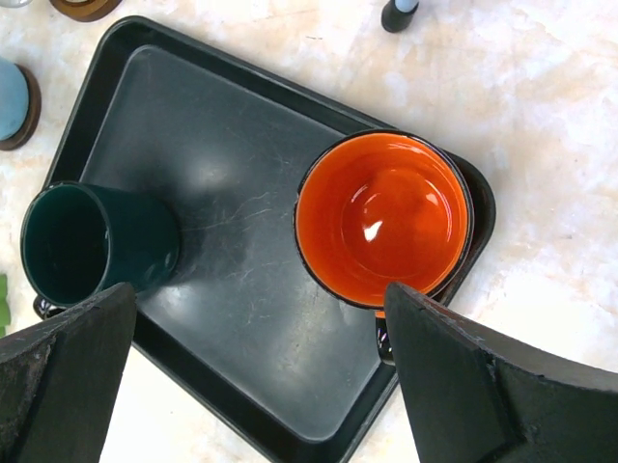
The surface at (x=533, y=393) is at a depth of 7 cm.
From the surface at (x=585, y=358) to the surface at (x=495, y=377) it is 22 cm.
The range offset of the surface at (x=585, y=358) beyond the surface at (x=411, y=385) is 13 cm.
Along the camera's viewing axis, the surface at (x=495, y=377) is 8 cm out.
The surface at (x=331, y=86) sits 31 cm from the camera.
